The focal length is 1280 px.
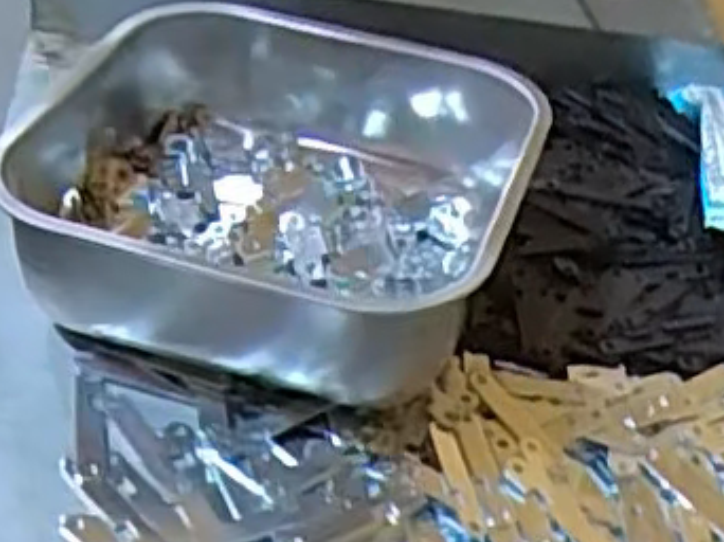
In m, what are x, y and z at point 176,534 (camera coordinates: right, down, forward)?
(-0.059, 0.084, 0.402)

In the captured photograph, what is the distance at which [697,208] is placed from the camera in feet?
1.875

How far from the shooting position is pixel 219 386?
448 mm

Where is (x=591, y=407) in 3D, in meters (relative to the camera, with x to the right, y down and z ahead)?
(0.084, 0.050, 0.470)

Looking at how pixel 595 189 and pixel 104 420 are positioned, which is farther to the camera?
pixel 595 189

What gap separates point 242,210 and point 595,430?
0.534ft

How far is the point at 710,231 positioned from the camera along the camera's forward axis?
1.821ft

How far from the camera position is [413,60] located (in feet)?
1.778

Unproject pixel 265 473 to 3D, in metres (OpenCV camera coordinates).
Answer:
(-0.032, 0.068, 0.425)

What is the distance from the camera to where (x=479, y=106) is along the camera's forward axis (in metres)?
0.528

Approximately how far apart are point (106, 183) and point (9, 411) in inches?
4.67

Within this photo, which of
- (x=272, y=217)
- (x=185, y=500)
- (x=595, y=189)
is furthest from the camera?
(x=595, y=189)

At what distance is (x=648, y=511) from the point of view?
44.2 centimetres

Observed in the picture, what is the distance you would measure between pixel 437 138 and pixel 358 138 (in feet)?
0.107

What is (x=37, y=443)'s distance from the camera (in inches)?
16.64

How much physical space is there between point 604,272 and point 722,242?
5.7cm

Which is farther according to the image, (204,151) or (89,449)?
(204,151)

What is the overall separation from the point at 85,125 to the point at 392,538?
234 mm

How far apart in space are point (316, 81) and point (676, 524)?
245 mm

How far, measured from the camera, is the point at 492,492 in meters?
0.430

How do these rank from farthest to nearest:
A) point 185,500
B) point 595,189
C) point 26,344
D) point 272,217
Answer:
point 595,189 → point 272,217 → point 26,344 → point 185,500

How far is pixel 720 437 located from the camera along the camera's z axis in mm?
472
